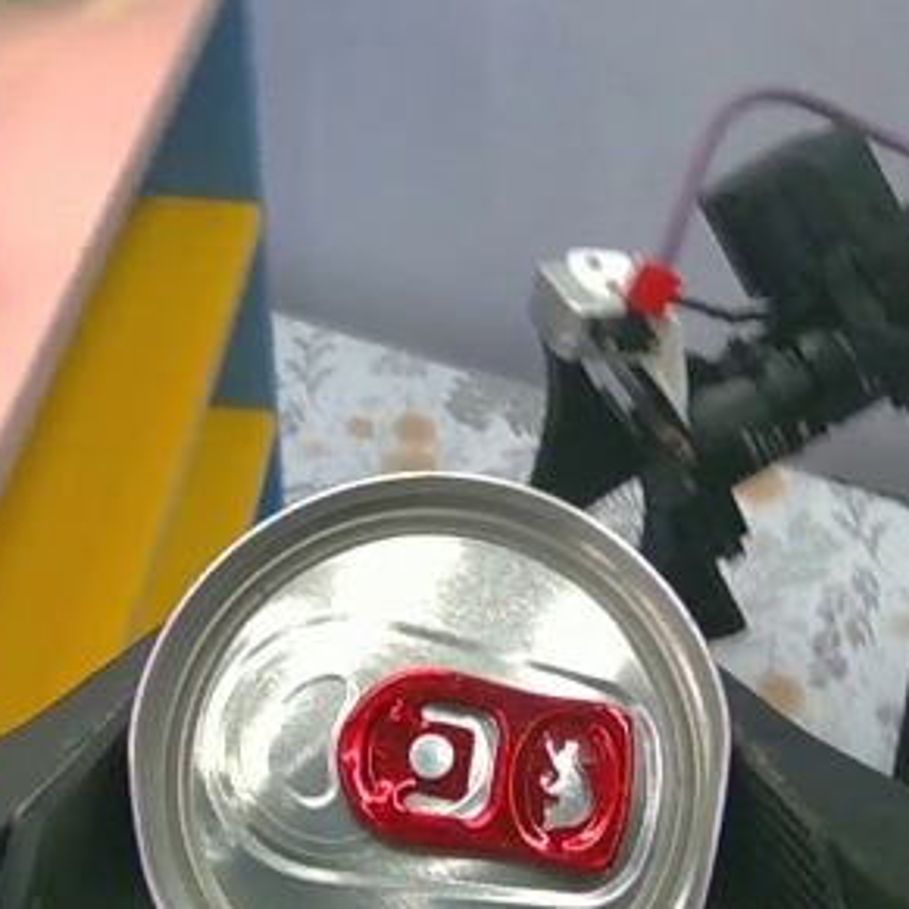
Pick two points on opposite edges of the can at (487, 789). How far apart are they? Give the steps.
Real size: about 5.0 cm
Opposite edges: (133, 730), (715, 827)
Apparent size = sqrt((715 - 133)^2 + (827 - 730)^2) = 590 px
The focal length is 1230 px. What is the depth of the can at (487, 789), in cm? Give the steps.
Depth = focal length * real size / apparent size = 1230 * 5.0 / 590 = 10.4 cm
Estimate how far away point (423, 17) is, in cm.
77.8
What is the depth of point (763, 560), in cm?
80.1
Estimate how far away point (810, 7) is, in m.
0.684
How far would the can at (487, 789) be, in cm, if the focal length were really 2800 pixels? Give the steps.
Depth = focal length * real size / apparent size = 2800 * 5.0 / 590 = 23.7 cm
